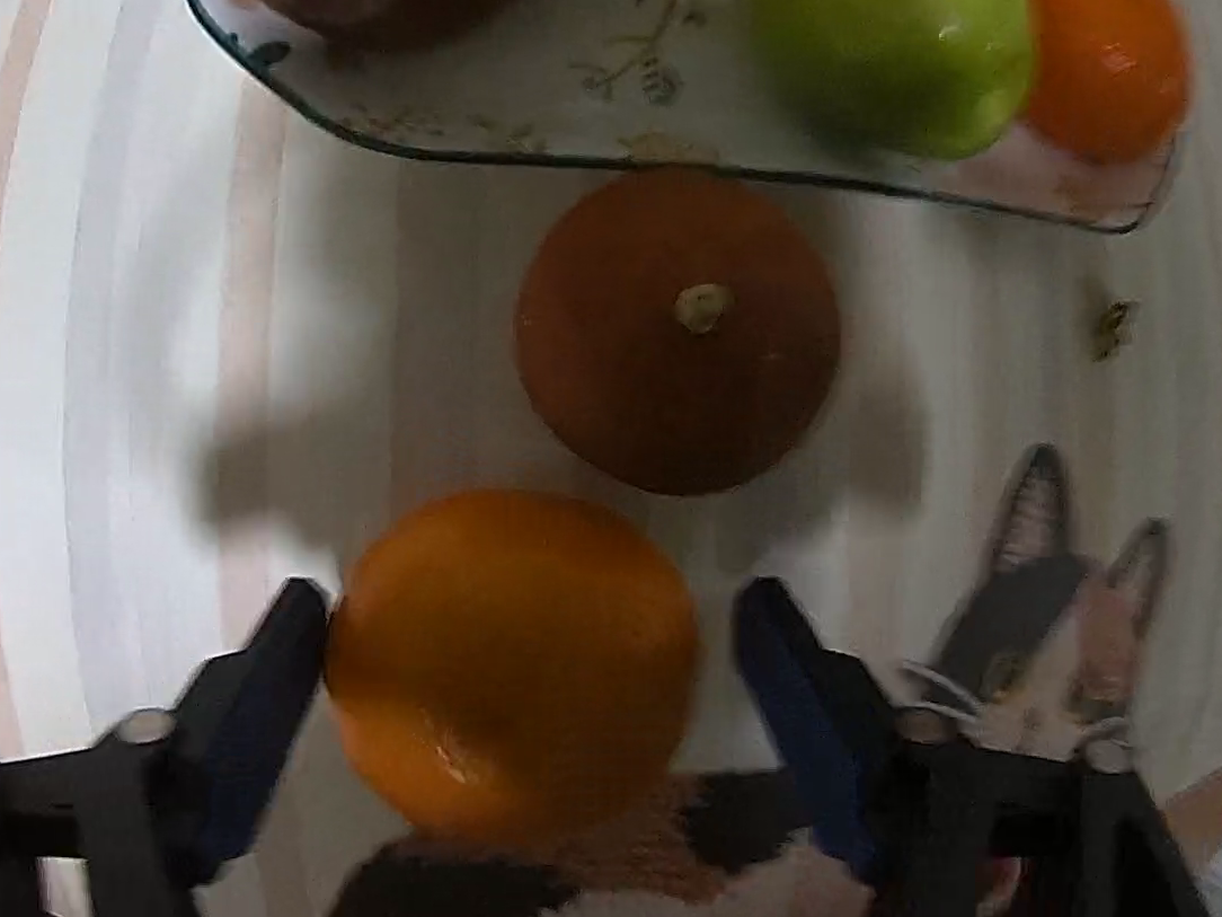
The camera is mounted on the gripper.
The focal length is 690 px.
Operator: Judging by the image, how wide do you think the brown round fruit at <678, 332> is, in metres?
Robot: 0.049 metres
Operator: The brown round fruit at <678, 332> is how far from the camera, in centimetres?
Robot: 8.8 centimetres
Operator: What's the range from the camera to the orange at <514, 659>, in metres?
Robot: 0.092 metres
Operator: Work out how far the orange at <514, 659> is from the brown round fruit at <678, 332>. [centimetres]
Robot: 5.0 centimetres
